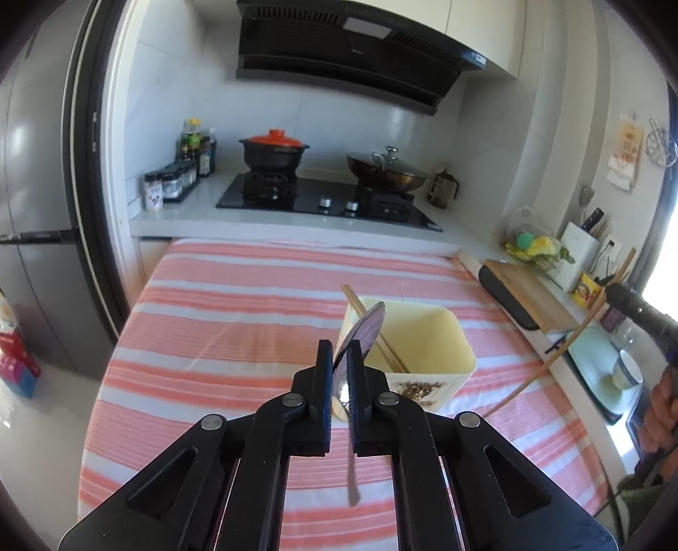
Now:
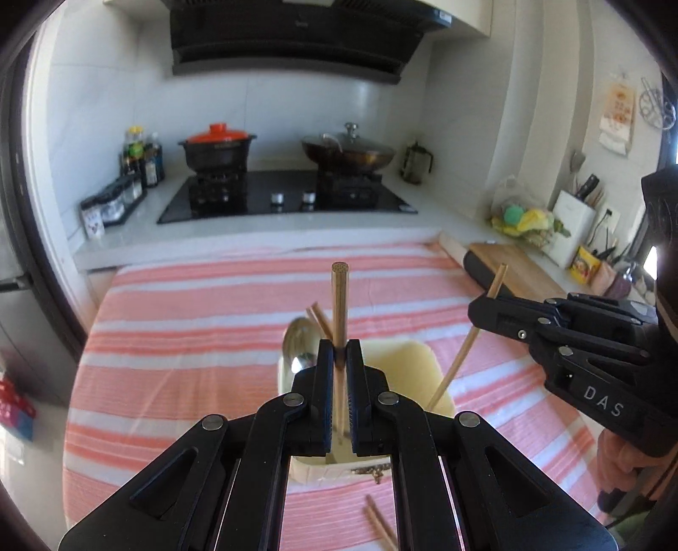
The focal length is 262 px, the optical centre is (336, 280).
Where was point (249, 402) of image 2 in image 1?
[304, 353]
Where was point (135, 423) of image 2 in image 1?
[192, 362]
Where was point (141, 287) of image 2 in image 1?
[200, 257]
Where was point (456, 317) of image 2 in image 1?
[469, 314]
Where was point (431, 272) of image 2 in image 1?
[451, 280]
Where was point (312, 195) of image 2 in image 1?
[354, 204]
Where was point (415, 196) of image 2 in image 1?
[441, 217]
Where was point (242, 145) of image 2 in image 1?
[298, 152]
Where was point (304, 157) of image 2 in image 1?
[346, 171]
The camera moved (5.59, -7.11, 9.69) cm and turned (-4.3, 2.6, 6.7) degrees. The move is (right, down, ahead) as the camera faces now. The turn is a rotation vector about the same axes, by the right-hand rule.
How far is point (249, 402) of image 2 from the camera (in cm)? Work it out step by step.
Same point in image 1: (304, 353)
Lens distortion: too large to triangulate
Estimated depth ~ 30.8 cm
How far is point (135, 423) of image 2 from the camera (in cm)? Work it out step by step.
Same point in image 1: (192, 362)
Lens distortion: too large to triangulate
Estimated depth ~ 23.5 cm
